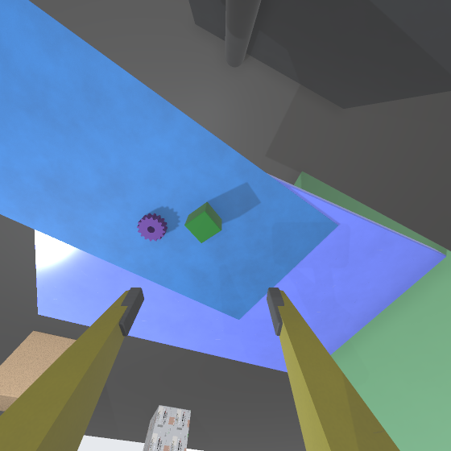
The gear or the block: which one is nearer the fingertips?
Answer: block
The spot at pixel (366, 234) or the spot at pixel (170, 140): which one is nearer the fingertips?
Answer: spot at pixel (170, 140)
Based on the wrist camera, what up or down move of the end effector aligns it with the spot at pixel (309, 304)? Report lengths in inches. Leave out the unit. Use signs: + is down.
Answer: +10.7
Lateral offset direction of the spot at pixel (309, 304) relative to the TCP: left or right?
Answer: right
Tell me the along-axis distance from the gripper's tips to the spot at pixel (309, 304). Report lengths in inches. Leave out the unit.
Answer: 8.7
